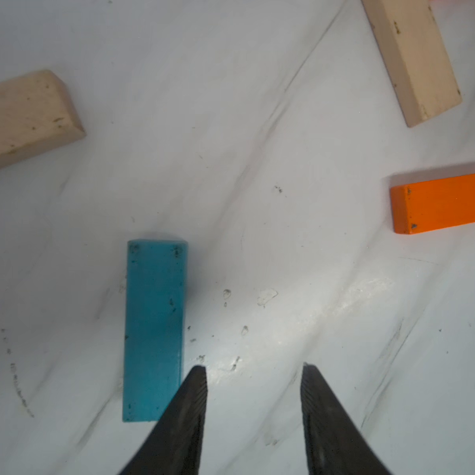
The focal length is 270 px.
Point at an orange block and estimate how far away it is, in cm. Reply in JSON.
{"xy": [431, 205], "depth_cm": 15.9}
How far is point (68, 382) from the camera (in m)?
0.147
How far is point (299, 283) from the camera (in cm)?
16.4
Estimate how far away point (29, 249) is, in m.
0.142
